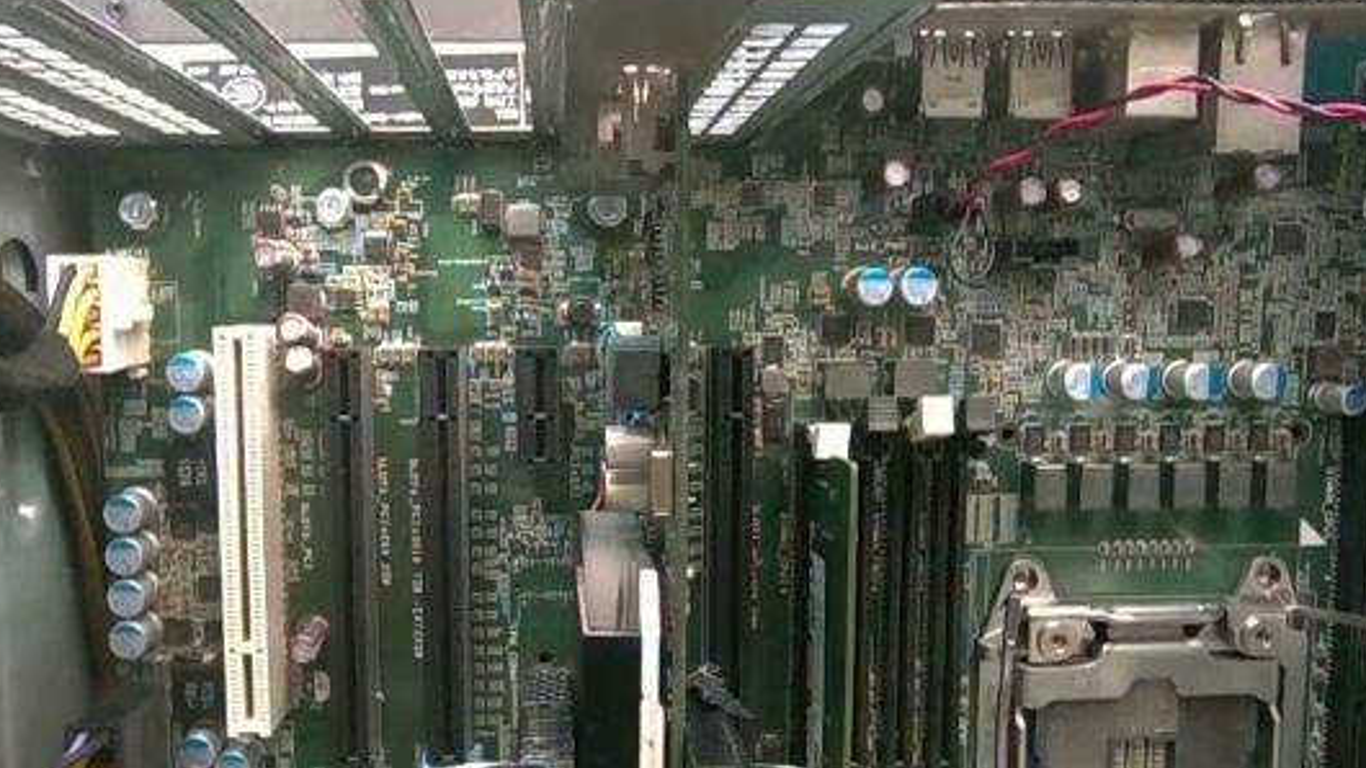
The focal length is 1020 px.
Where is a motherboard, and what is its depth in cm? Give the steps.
Pixel: (970, 454)
Opposite edges: (107, 471), (1338, 501)
Size in the image = sqrt((1338 - 107)**2 + (501 - 471)**2) = 1231 px
Physical size ~ 27.3 cm
Depth = focal length * physical size / size in the image = 1020 * 27.3 / 1231 = 22.6 cm
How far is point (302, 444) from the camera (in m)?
0.218
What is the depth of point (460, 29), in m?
0.134
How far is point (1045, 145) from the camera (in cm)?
21.3
